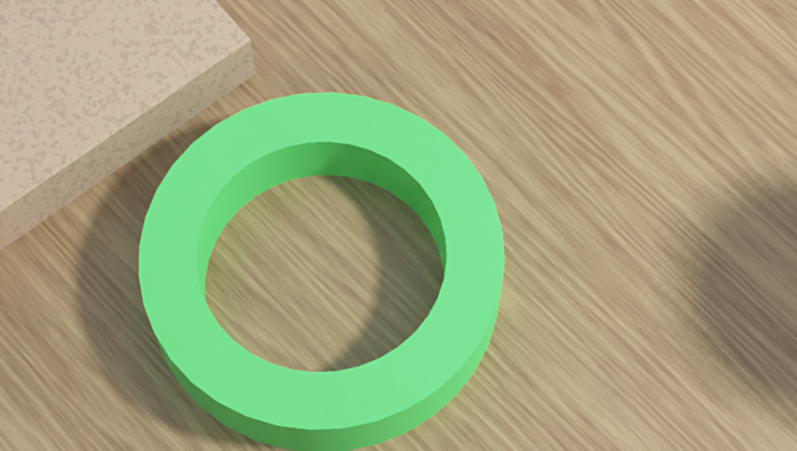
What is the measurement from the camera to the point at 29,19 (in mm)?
523

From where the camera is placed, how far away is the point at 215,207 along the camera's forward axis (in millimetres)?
502

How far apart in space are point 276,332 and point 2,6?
0.14 meters

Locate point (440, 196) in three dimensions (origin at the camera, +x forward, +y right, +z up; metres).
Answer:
(0.498, 0.013, 0.009)

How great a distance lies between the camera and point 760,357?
0.50 metres

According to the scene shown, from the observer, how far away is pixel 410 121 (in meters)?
0.51

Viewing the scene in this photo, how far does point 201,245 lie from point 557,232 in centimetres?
11.4

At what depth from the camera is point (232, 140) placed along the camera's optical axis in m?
0.51

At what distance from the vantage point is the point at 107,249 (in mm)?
516

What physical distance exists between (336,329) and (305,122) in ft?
0.21

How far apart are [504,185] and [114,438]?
0.15 m

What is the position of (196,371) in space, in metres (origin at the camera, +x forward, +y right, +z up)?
(0.474, -0.059, -0.043)

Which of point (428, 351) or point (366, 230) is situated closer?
point (428, 351)

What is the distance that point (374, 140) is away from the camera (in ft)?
1.66

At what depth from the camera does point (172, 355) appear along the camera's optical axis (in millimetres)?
476

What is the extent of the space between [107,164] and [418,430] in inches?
5.20

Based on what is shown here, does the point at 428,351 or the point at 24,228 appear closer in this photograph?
the point at 428,351

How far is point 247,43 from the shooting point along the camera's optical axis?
20.55 inches

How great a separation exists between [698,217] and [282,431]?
0.15m

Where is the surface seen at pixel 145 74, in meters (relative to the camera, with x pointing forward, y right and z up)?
(0.515, -0.081, 0.048)
